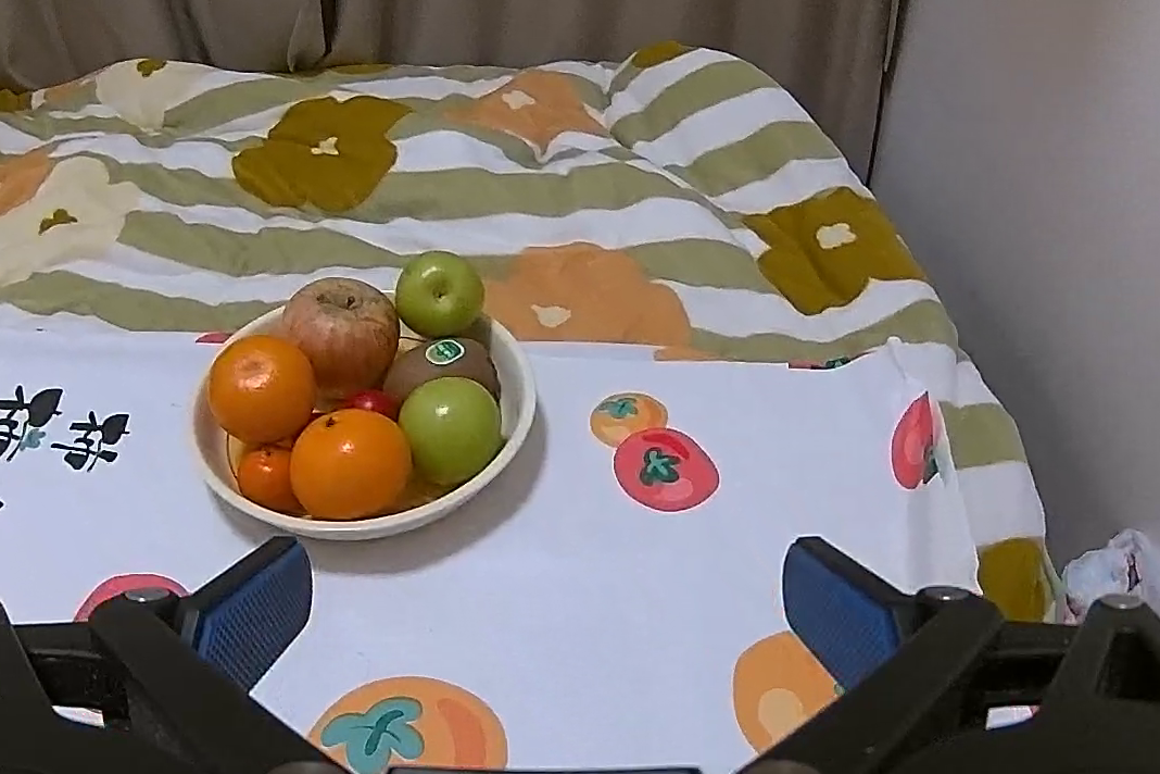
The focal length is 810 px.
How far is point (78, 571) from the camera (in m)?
0.375
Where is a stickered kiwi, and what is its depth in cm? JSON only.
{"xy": [445, 370], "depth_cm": 44.6}
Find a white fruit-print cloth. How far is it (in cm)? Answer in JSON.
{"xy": [617, 590], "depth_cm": 38.8}
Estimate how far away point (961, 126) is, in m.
1.119
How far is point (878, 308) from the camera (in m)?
0.799
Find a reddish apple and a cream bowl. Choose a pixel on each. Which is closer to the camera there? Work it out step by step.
Reddish apple: pixel (342, 332), depth ≈ 44.0 cm
Cream bowl: pixel (367, 531), depth ≈ 37.4 cm
Comparison: 37.4 < 44.0
Answer: cream bowl
